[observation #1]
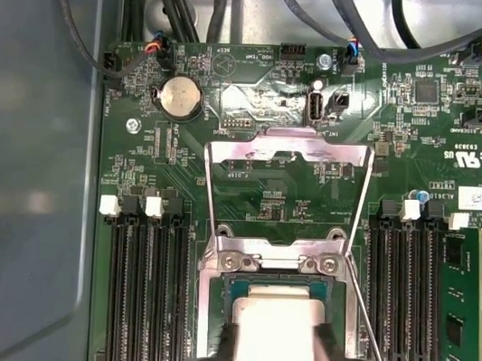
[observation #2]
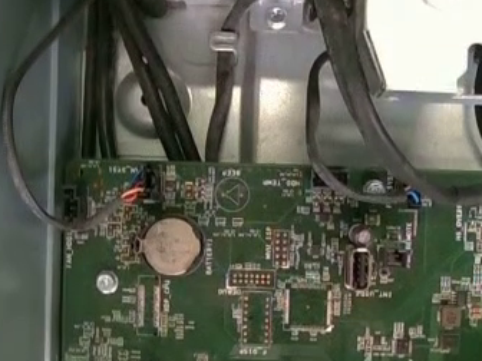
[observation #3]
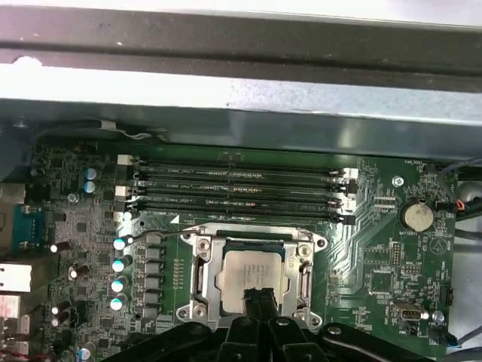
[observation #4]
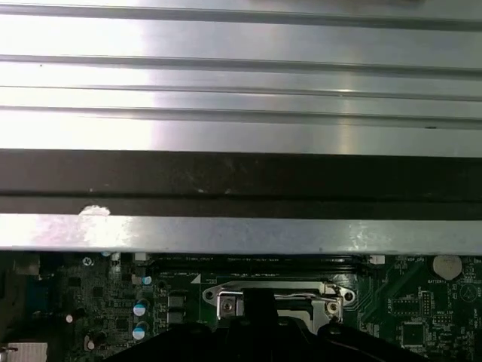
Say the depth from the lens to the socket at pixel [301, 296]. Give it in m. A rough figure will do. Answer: 0.20 meters
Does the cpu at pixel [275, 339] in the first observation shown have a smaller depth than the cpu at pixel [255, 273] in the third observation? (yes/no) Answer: yes
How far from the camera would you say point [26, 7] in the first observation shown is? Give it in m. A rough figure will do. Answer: 0.13 meters
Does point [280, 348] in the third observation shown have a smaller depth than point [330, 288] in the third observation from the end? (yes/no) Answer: yes
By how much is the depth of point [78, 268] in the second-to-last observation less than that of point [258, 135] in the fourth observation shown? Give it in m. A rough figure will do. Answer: 0.03 meters
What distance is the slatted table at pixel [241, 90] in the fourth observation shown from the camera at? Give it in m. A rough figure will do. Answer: 0.23 meters
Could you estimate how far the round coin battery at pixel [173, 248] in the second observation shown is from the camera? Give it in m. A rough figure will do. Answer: 0.20 meters
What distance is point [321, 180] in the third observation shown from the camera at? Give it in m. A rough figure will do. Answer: 0.21 meters
